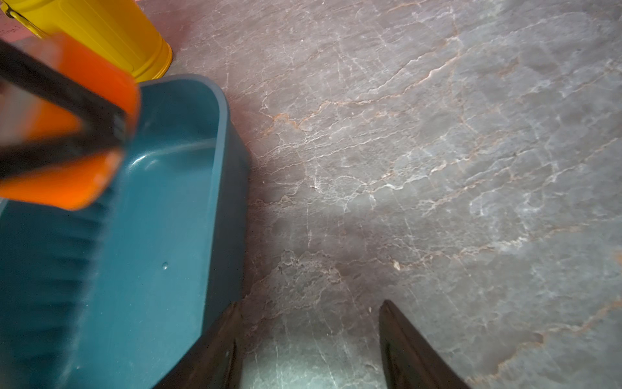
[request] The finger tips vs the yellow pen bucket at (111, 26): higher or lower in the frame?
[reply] The finger tips are lower in the frame.
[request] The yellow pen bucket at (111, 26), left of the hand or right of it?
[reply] Pretty sure it's left.
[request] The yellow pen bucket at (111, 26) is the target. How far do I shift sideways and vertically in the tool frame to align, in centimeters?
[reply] The alignment correction needed for the yellow pen bucket at (111, 26) in gripper coordinates is 20.3 cm left and 12.9 cm up.
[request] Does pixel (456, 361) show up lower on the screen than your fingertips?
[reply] Yes.
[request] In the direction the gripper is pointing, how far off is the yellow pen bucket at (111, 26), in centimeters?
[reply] The yellow pen bucket at (111, 26) is 20.5 cm ahead.
